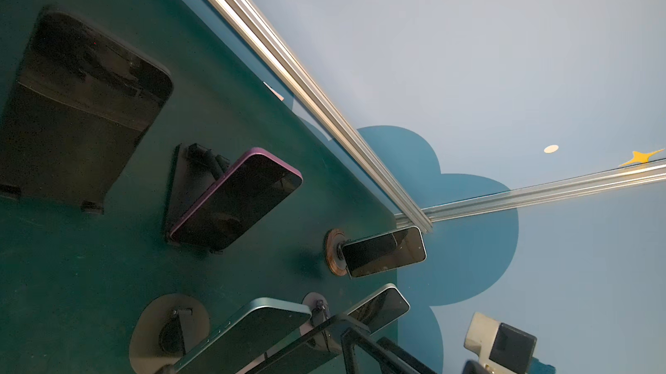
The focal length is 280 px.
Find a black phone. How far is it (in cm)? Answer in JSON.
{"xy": [396, 248], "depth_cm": 49.6}
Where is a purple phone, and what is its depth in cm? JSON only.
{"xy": [260, 179], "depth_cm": 26.5}
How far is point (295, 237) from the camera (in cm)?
48.5
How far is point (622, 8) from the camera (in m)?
0.352
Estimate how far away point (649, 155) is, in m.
0.566
